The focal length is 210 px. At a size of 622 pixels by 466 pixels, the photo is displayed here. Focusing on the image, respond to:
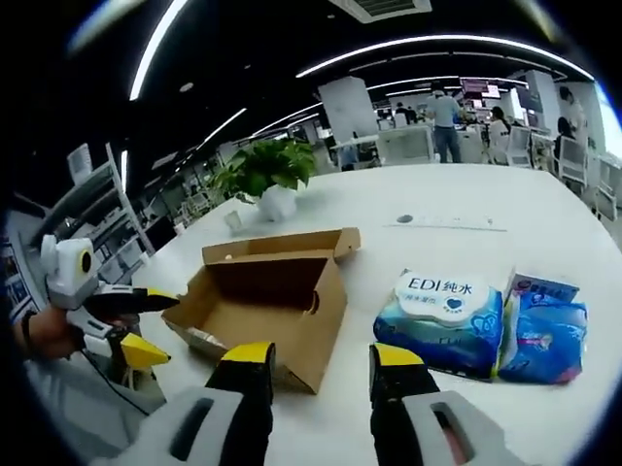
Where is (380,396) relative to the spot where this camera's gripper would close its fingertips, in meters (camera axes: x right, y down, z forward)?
(0.012, 0.002, -0.065)

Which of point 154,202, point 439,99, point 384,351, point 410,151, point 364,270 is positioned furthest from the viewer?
point 154,202

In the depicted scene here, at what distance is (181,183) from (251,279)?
20.699ft

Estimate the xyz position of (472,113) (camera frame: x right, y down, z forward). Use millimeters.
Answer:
(2507, -2267, 2125)

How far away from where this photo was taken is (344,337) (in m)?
0.259

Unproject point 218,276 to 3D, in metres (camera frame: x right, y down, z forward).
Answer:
(-0.216, 0.056, 0.391)

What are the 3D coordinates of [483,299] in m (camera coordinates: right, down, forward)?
(0.161, 0.050, 0.154)

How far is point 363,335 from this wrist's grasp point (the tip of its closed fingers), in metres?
0.144

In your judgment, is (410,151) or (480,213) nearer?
(480,213)

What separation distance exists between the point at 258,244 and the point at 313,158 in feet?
1.186

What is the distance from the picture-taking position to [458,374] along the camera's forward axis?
15.6 cm

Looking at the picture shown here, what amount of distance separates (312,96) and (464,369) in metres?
6.306

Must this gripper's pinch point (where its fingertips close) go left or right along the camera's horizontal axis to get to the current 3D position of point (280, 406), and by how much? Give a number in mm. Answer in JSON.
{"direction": "left", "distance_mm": 61}

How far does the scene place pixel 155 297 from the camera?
0.195 metres

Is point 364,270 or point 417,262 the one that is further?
point 364,270

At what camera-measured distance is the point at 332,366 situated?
0.741 feet

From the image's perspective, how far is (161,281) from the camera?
659mm

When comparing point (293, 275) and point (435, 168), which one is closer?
point (293, 275)

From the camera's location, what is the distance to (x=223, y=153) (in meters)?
5.210

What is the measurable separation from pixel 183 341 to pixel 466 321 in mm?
482

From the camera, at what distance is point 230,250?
1.543 feet

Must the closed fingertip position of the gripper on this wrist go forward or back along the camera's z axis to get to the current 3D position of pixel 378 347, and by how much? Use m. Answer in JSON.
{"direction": "back", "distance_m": 0.027}

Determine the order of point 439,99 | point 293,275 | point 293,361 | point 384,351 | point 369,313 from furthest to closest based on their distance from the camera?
1. point 439,99
2. point 293,275
3. point 369,313
4. point 293,361
5. point 384,351

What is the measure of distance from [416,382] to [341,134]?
5.738 m

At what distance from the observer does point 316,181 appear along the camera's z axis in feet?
3.693

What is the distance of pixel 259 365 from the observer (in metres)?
0.076

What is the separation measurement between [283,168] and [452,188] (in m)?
0.556
